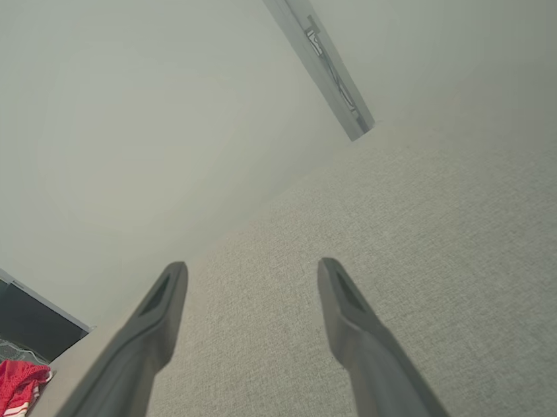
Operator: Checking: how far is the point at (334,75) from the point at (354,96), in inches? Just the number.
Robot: 2.5
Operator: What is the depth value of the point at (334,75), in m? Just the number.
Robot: 0.726
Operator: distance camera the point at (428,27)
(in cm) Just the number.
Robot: 70.9
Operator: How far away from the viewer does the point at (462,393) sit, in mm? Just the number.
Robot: 175
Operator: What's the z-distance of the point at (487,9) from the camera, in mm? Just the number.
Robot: 709
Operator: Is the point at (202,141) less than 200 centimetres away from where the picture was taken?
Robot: yes
